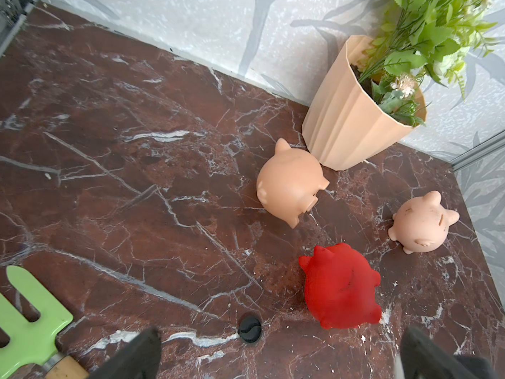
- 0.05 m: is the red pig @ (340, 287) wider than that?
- yes
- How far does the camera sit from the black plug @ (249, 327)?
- The depth is 0.345 m.
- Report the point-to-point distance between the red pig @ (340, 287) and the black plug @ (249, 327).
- Looks like 0.139 m.
